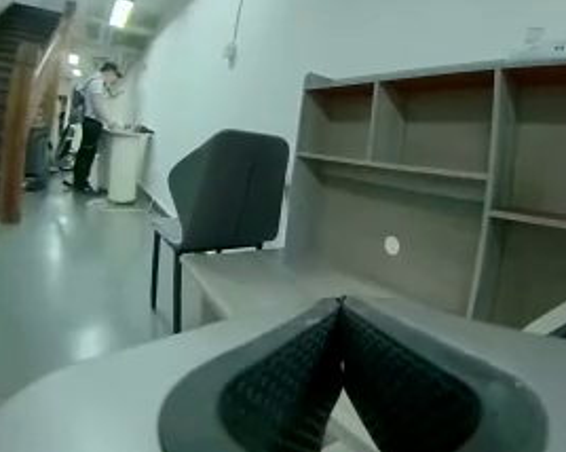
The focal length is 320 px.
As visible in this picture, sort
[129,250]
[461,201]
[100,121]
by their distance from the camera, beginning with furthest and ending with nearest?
1. [100,121]
2. [129,250]
3. [461,201]

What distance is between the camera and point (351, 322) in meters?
0.109

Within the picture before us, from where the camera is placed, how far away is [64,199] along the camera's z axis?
9.864 ft

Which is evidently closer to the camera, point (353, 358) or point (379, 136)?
point (353, 358)

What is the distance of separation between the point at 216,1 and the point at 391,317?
8.242ft

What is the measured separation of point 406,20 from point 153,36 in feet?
13.628

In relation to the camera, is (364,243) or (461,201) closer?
(461,201)

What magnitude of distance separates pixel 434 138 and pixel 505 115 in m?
0.231

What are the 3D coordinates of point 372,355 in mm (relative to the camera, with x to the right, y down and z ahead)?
(27, 42, 100)

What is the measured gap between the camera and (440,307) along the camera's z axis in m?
0.750

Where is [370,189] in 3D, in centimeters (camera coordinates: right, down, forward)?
(25.2, -10.2, 89.9)

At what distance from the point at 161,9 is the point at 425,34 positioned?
4.077 meters

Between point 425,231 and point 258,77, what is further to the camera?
point 258,77

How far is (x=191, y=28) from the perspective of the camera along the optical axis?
7.828 ft

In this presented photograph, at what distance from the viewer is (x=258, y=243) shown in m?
1.198

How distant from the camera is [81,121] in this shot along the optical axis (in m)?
3.137

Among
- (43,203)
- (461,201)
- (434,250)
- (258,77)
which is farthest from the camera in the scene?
(43,203)

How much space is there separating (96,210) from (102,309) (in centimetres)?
184.2

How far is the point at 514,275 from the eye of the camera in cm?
58.9

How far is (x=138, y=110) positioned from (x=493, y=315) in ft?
15.210

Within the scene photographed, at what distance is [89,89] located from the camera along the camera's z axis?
9.880ft

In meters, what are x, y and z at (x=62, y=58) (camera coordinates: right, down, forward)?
(-2.816, -1.878, 3.263)

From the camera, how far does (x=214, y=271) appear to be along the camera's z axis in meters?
0.872
